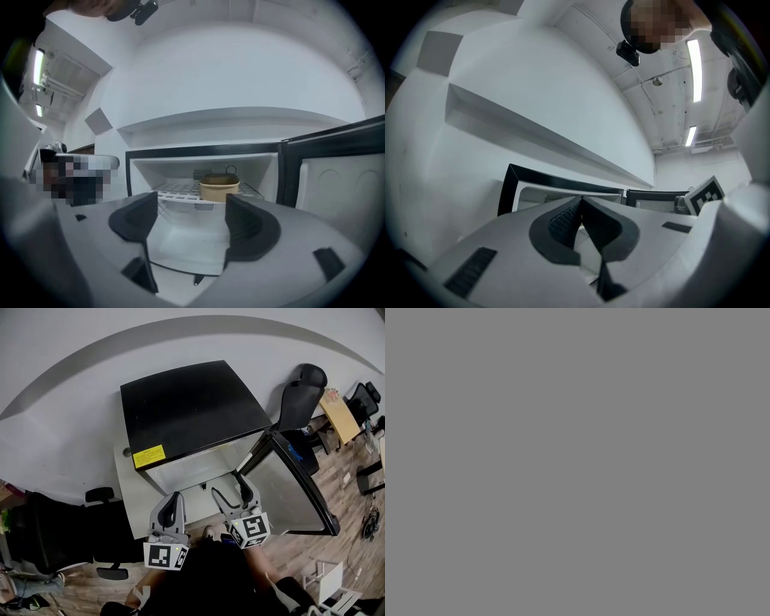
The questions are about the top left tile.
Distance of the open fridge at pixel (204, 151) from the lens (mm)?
214 mm

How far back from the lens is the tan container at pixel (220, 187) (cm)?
19.6 cm

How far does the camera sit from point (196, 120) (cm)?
65.4 cm

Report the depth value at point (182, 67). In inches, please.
21.8 in

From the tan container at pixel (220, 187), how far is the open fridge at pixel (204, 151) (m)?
0.091 m

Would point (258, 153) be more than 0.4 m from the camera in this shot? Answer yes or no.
No

